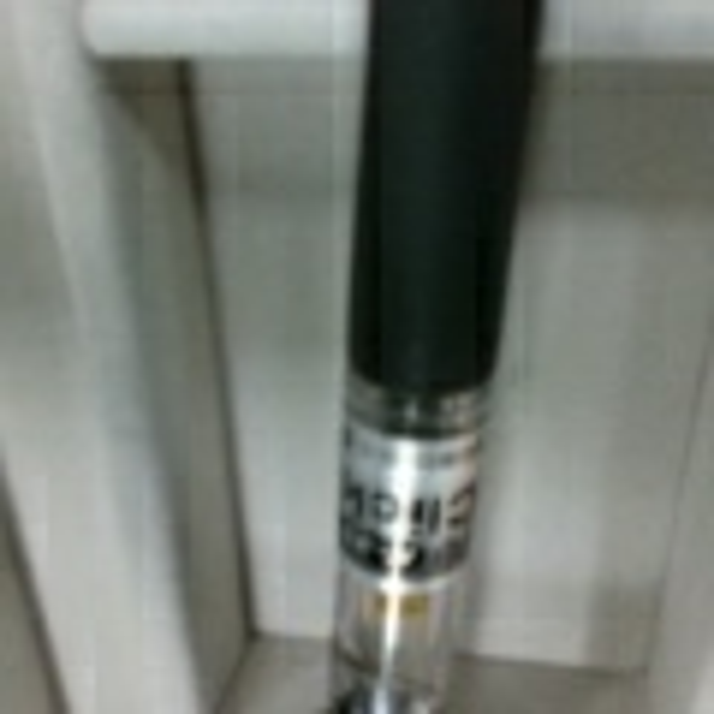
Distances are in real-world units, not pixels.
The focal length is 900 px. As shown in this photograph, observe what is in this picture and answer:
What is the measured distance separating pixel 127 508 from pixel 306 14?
0.050m

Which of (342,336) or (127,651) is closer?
(342,336)

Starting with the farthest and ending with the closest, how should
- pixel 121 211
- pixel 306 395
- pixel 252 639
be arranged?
pixel 252 639 → pixel 306 395 → pixel 121 211

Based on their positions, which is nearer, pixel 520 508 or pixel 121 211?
pixel 121 211

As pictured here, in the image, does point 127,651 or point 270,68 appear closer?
point 270,68

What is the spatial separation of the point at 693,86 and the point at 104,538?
0.278 feet

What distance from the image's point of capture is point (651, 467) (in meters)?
0.096

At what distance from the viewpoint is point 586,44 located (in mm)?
62

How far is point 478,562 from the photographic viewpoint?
0.350ft

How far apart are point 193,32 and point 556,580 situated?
0.072 metres

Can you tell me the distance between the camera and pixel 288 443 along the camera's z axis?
0.101 meters

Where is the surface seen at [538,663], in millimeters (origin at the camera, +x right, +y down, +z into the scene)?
(19, 35, 113)

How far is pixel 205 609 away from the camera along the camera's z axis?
0.102 metres

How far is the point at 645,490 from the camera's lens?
0.098 meters

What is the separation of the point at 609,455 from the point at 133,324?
51 mm

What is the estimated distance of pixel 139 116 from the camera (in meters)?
0.075

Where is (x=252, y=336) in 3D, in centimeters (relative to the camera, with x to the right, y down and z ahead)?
(-1.4, -0.5, 9.5)

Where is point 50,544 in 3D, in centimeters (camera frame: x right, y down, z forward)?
(-4.3, 2.0, 11.7)

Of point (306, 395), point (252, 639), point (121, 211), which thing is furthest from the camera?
point (252, 639)

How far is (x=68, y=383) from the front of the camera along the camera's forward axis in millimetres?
103

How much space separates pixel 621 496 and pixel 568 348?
0.019m

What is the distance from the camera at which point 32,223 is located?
93 mm

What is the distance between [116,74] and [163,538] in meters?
0.044
